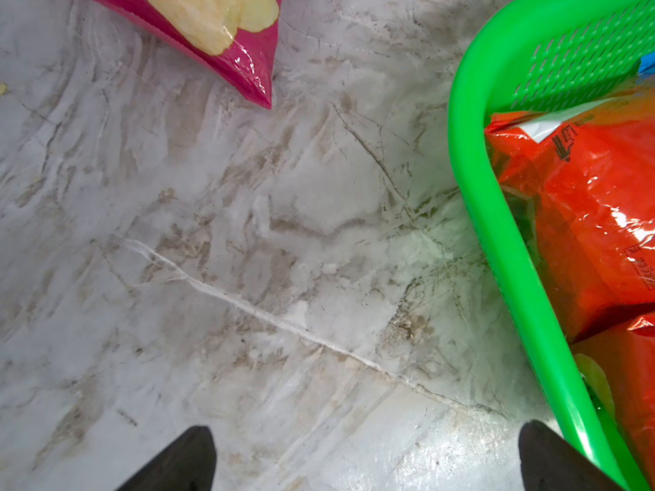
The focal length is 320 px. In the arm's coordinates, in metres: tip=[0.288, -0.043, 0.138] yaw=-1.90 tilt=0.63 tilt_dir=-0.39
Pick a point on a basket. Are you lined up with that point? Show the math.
Basket: at (496, 240)
Going straight down, the gripper lands at: (358, 366)
Offset right in the picture ≈ 0.058 m
Offset up in the picture ≈ 0.063 m
Picture right, in the arm's axes = (cos(yaw), sin(yaw)) = (cos(-1.90), sin(-1.90)) = (-0.323, -0.946)
Picture up, in the arm's axes = (-sin(yaw), cos(yaw)) = (0.946, -0.323)
Move = offset right * picture right + offset up * picture up = 0.058 * (-0.323, -0.946) + 0.063 * (0.946, -0.323) = (0.041, -0.075) m
Goal = tip + move = (0.288, -0.043) + (0.041, -0.075) = (0.329, -0.118) m
Distance to move = sqrt(0.041^2 + (-0.075)^2) = 0.085 m
Lined up (within 0.02 m)? 0.085 >= 0.02, so no
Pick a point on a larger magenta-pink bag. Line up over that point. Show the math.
Larger magenta-pink bag: at (232, 50)
Going straight down, the gripper lands at: (358, 366)
Offset right in the picture ≈ -0.078 m
Offset up in the picture ≈ 0.184 m
Picture right, in the arm's axes = (cos(yaw), sin(yaw)) = (cos(-1.90), sin(-1.90)) = (-0.323, -0.946)
Picture up, in the arm's axes = (-sin(yaw), cos(yaw)) = (0.946, -0.323)
Move = offset right * picture right + offset up * picture up = -0.078 * (-0.323, -0.946) + 0.184 * (0.946, -0.323) = (0.199, 0.014) m
Goal = tip + move = (0.288, -0.043) + (0.199, 0.014) = (0.487, -0.029) m
Distance to move = sqrt(0.199^2 + 0.014^2) = 0.199 m
Lined up to begin with (within 0.02 m)? 0.199 >= 0.02, so no
